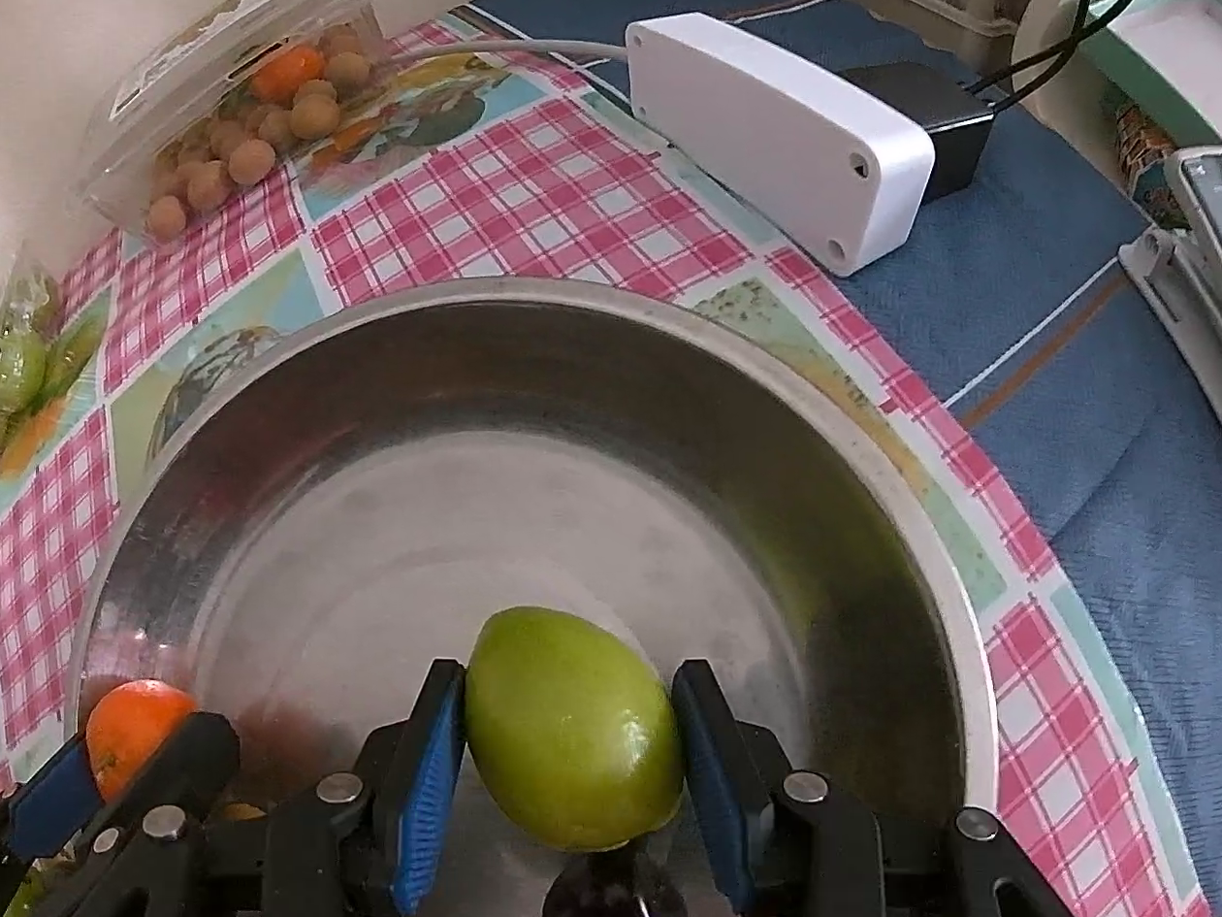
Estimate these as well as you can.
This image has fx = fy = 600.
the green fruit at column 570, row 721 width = 0.039 meters.
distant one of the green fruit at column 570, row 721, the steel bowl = The steel bowl.
